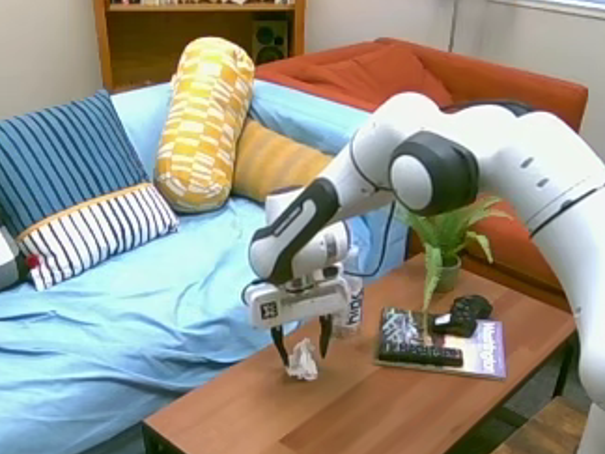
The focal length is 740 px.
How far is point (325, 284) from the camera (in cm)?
139.0
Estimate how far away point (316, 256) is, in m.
1.23
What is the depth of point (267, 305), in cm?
138.4
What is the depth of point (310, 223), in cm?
111.1
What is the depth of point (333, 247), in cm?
124.9
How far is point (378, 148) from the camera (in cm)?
100.2
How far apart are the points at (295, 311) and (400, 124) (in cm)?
51.0
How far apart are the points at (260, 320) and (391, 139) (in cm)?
50.5
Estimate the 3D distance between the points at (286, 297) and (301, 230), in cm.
27.3
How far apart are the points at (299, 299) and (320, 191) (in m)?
0.35
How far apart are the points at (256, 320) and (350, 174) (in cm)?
41.3
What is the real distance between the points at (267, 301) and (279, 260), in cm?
20.2
